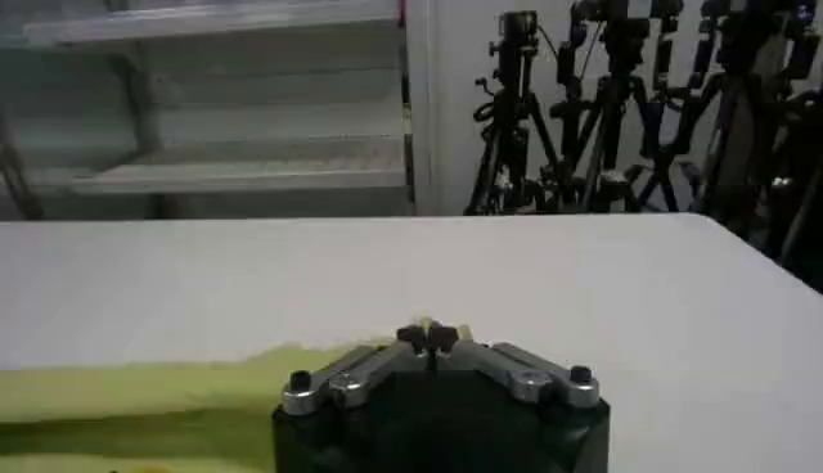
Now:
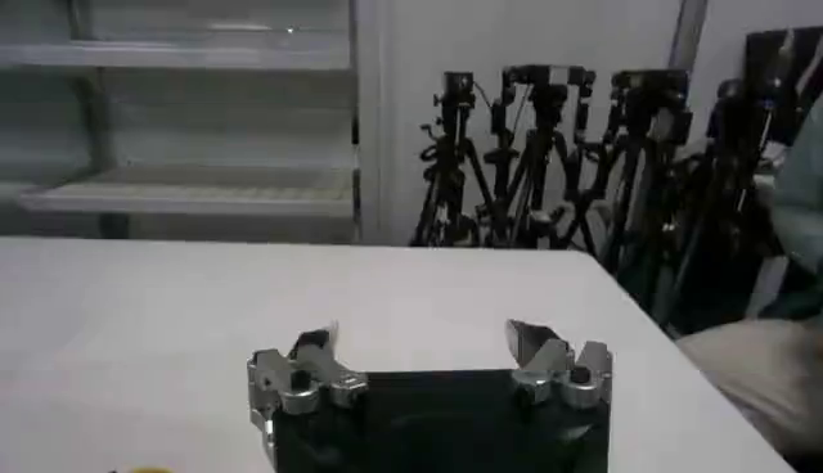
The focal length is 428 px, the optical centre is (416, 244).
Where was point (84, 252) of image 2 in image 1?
[122, 236]
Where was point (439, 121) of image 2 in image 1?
[495, 73]
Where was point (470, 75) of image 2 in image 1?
[533, 13]
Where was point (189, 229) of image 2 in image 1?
[237, 207]
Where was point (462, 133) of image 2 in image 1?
[525, 82]
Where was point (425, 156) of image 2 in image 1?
[480, 115]
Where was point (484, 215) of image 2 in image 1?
[549, 177]
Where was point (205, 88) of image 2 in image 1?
[242, 56]
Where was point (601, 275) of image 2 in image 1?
[730, 244]
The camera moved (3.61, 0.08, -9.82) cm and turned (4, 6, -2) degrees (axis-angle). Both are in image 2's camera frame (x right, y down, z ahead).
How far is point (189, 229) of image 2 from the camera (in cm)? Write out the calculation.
Same point in image 1: (237, 207)
Lens distortion: small
With the camera's turn undone = (237, 207) rotated by (-4, -6, 2) degrees = (184, 229)
Disparity in x = 184 - 189 = -5 px, too small to triangulate
Depth by eye: about 148.0 cm
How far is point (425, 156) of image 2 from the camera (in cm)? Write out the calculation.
Same point in image 1: (480, 115)
Lens distortion: small
With the camera's turn undone = (480, 115) rotated by (-4, -6, 2) degrees = (438, 150)
Disparity in x = 438 - 425 = 13 px
Pixels from centre = 438 - 416 = 22 px
Depth = (focal length * move right - pixels from centre * move ahead) / disparity = (428 * 3.61 - 22 * (-9.82)) / 13 = (1545.08 - (-216.04)) / 13 = 1761.12 / 13 = 135.5 cm
